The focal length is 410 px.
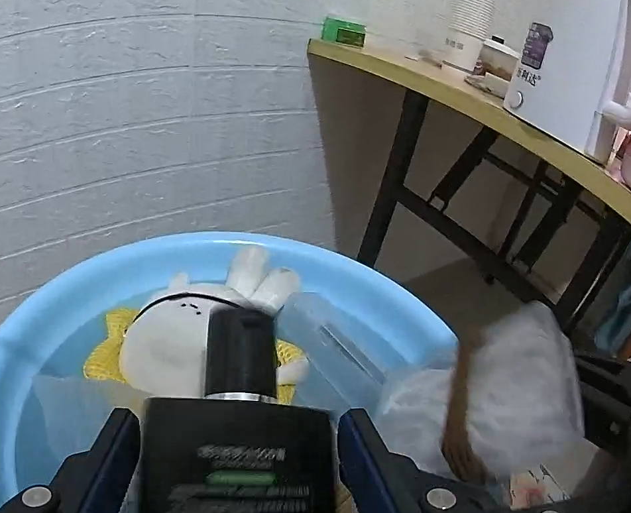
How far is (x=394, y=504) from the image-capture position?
73 millimetres

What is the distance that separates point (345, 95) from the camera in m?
0.695

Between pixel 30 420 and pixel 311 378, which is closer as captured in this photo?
pixel 30 420

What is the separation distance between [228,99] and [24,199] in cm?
32.3

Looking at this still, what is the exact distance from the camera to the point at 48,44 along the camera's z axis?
357 mm

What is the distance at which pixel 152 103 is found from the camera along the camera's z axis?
49.2cm

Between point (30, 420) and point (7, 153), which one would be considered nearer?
point (30, 420)

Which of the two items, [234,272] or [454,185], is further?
[454,185]

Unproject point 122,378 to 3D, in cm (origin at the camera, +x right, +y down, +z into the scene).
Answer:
(-9.0, 5.7, 16.9)

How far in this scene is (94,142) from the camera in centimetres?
46.6

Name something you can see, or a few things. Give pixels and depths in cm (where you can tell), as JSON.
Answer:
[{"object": "small green box", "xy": [344, 32], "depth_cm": 55.7}, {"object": "white kettle", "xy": [573, 61]}, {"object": "white textured brick wall", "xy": [36, 101], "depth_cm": 38.5}, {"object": "wooden table", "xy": [467, 95], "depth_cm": 41.6}]

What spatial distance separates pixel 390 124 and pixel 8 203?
2.314 ft

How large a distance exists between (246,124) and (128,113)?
18.9 centimetres

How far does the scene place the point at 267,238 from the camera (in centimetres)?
26.2

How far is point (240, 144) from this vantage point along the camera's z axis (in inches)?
24.45

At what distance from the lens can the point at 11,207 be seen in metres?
0.428

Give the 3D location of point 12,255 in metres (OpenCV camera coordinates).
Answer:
(-0.422, -0.015, 0.458)

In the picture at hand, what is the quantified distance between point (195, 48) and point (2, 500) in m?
0.542
